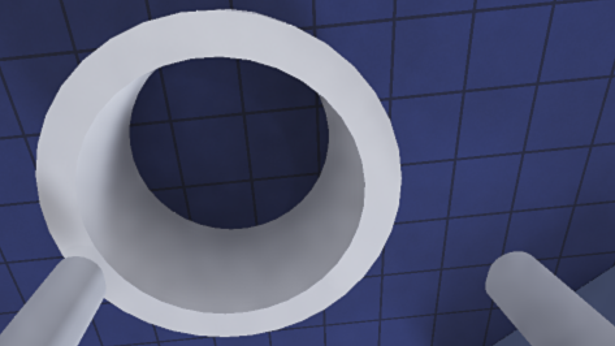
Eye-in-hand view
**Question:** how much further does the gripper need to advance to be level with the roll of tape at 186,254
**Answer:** 35 mm

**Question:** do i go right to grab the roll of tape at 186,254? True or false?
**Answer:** False

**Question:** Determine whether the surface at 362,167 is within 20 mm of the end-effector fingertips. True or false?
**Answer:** False

